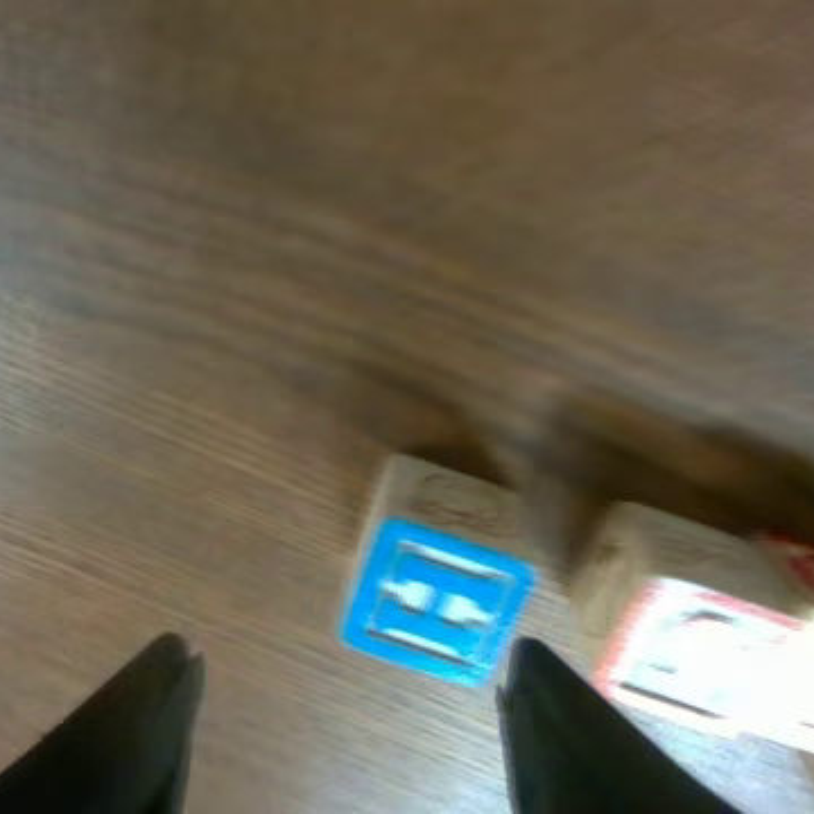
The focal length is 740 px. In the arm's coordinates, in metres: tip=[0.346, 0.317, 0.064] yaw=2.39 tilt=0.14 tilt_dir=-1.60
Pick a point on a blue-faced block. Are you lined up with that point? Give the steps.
Blue-faced block: pixel (439, 595)
Where the gripper would land: (368, 522)
Error right in the picture ≈ 0.013 m
Error up in the picture ≈ -0.012 m
Picture right, in the arm's axes = (cos(yaw), sin(yaw)) = (cos(2.39), sin(2.39)) = (-0.731, 0.683)
Picture up, in the arm's axes = (-sin(yaw), cos(yaw)) = (-0.683, -0.731)
Move = error right × picture right + error up × picture up = 0.013 × (-0.731, 0.683) + (-0.012) × (-0.683, -0.731) = (-0.001, 0.018) m
Target = tip + move = (0.346, 0.317) + (-0.001, 0.018) = (0.345, 0.335) m
Distance to move = √((-0.001)² + 0.018²) = 0.018 m
Lined up (within 0.02 m)? 0.018 < 0.02, so yes
